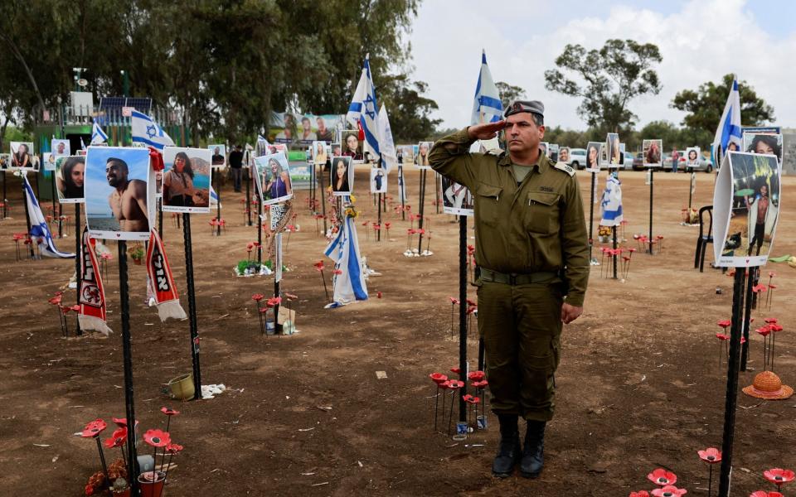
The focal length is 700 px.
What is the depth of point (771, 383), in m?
5.461
